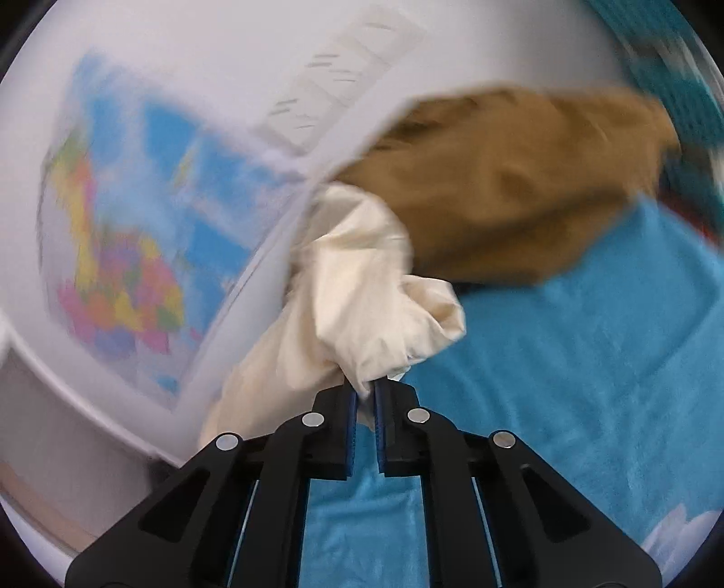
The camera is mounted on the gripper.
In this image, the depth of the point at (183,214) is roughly 34.7 centimetres.
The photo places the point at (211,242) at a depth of 37.9 centimetres.
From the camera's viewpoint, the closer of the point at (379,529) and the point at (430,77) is the point at (379,529).
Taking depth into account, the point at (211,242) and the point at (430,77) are 38.3 centimetres apart.
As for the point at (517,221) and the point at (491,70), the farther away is the point at (491,70).
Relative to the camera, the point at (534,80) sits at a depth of 24.9 centimetres.
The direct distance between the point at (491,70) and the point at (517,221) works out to 28.0 centimetres.
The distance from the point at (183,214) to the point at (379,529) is 44.8 centimetres.
